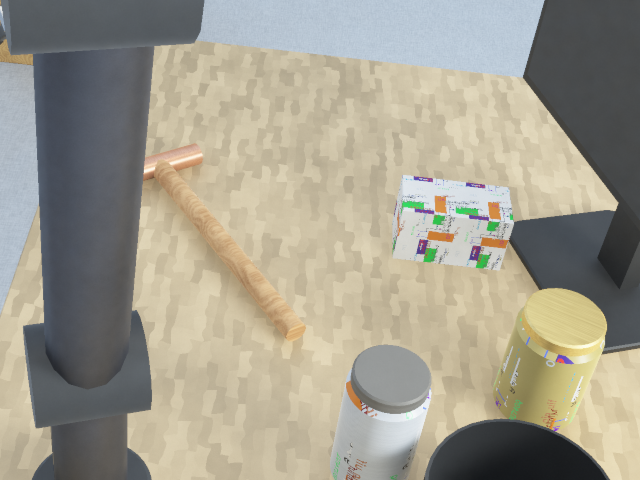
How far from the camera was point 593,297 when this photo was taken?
124.4cm

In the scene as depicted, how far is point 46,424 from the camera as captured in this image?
82.0cm

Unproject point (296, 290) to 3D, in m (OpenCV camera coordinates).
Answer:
(-0.026, 0.056, 1.210)

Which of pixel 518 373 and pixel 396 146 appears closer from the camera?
pixel 518 373

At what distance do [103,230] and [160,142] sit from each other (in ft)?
2.46

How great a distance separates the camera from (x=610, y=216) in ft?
4.46

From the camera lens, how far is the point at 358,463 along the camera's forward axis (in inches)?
38.39

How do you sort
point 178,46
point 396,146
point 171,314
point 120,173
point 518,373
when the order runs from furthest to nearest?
point 178,46, point 396,146, point 171,314, point 518,373, point 120,173

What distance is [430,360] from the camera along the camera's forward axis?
115.5 centimetres

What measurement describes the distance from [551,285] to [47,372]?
0.65 meters

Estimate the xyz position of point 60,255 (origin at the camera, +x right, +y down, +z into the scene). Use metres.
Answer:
(-0.161, 0.010, 0.671)

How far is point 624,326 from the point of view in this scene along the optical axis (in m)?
1.21

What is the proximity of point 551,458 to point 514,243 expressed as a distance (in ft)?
1.20

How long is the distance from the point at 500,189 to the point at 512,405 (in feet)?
0.96

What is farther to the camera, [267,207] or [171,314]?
[267,207]

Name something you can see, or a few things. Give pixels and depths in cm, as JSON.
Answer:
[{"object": "box", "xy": [451, 222], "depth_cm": 122.8}]

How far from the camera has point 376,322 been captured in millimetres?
1188

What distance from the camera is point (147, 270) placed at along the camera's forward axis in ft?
3.96
